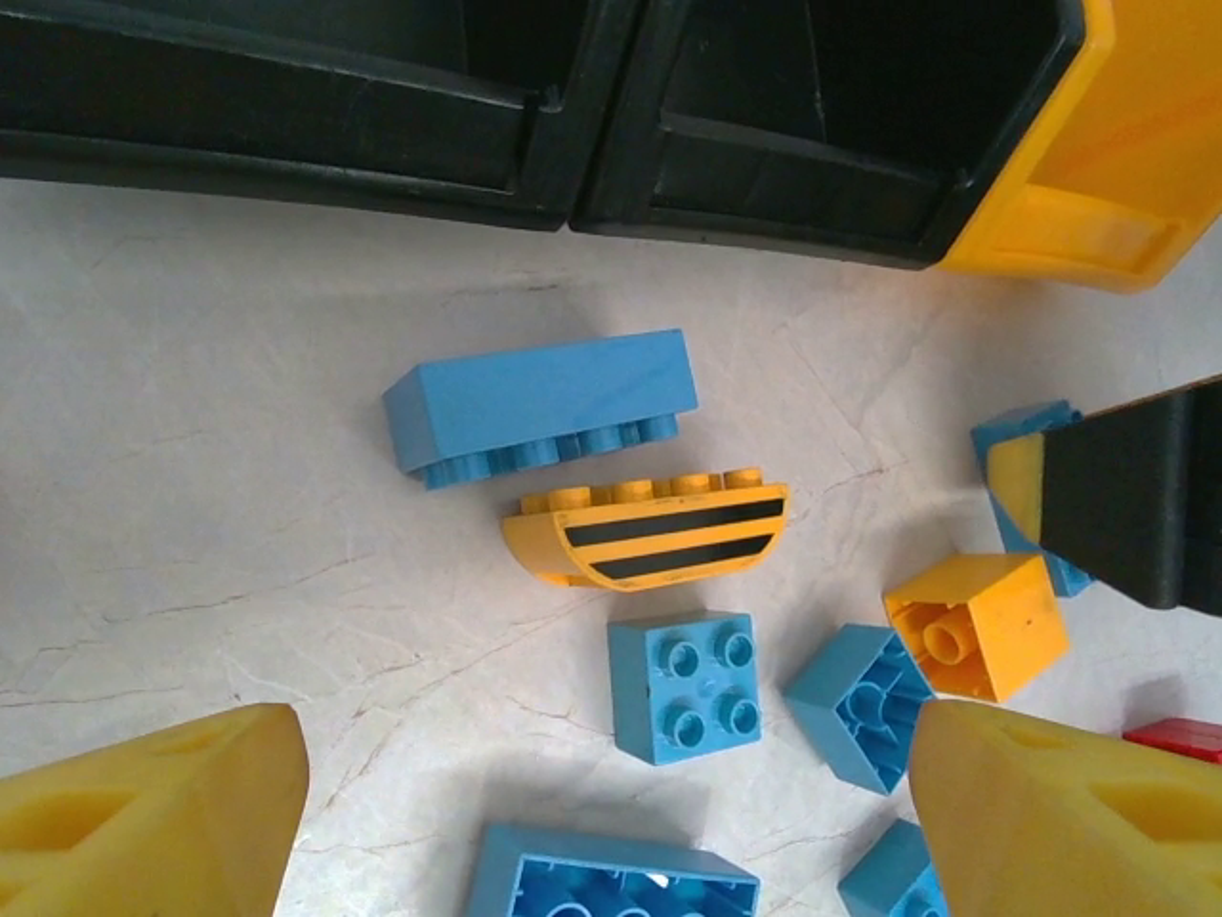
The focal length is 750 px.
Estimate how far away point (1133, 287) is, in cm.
27.4
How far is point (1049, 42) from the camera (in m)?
0.180
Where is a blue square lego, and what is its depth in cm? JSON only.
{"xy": [892, 883], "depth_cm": 21.0}
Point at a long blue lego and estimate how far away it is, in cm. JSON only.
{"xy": [472, 419], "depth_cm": 14.8}
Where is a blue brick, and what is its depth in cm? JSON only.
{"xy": [684, 688], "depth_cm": 17.9}
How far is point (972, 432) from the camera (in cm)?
26.7
